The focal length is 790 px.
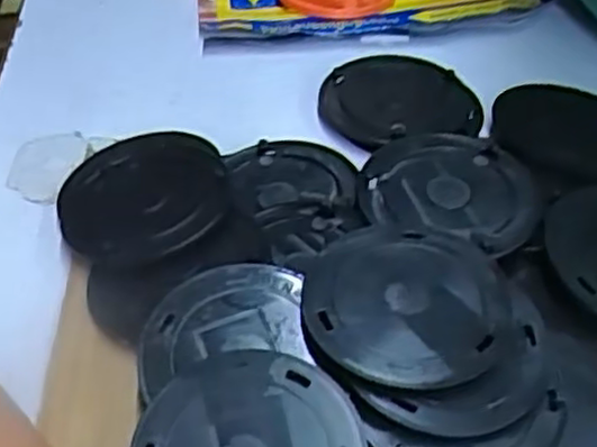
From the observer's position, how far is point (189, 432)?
22.8cm

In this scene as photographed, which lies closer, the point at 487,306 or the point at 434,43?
the point at 487,306

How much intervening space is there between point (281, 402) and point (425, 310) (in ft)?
0.18

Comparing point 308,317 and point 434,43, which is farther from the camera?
point 434,43

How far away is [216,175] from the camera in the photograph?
0.30 meters

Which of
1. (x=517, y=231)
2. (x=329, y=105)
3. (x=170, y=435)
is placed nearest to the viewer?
(x=170, y=435)

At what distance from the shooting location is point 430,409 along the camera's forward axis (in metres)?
0.23

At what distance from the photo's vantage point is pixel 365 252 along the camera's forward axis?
0.891 feet

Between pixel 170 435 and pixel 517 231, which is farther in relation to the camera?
pixel 517 231

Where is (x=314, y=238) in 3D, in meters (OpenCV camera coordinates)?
(0.006, 0.006, 0.290)

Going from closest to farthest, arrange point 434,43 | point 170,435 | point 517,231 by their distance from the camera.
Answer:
point 170,435 → point 517,231 → point 434,43

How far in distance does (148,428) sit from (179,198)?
98 millimetres

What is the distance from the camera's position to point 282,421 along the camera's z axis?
230mm

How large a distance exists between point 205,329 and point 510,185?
13.1 centimetres

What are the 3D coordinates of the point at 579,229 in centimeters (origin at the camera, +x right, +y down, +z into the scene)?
(10.1, 0.2, 28.9)

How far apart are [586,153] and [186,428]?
211 millimetres

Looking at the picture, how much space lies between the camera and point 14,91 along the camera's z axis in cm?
38.7

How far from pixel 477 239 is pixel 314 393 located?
8.8cm

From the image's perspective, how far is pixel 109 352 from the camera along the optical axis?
0.27 meters

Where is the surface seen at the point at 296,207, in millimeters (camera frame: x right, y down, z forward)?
(-1, -6, 304)

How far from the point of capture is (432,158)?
313mm

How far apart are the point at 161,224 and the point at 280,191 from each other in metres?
0.05

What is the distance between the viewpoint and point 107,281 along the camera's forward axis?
280 mm
